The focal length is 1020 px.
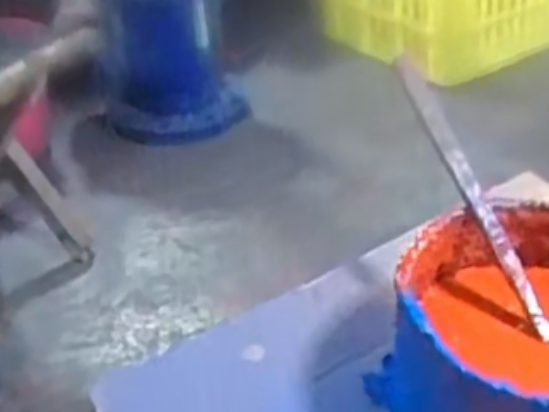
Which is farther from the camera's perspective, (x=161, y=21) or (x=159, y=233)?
(x=161, y=21)

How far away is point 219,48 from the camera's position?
144.7 cm

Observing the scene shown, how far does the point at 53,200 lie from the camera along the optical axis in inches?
49.63

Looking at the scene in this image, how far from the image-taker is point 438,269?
61.6 centimetres

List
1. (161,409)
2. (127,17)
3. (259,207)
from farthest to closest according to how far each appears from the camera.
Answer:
(127,17), (259,207), (161,409)

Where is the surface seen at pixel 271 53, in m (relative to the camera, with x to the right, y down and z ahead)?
(-0.005, -0.224, 1.506)

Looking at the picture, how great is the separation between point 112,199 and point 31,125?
272 mm

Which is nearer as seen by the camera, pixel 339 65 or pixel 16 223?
pixel 16 223

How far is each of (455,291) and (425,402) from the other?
81 mm

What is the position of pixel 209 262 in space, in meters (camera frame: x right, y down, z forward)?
(-0.075, 0.066, 1.198)

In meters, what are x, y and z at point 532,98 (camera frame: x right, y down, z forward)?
(0.380, -0.158, 1.489)

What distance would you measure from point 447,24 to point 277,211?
0.451m

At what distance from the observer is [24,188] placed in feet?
4.406

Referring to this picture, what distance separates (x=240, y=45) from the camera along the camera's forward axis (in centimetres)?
147.4

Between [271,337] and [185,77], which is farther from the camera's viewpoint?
[185,77]

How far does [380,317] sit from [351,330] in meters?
0.022

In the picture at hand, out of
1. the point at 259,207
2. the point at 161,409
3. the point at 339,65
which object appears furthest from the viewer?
the point at 339,65

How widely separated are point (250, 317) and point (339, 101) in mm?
917

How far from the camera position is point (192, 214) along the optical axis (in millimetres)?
1291

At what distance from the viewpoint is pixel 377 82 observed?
1.577 meters

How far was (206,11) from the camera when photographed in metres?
1.387

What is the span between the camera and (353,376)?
2.086 feet

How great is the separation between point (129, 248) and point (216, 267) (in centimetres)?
11.8
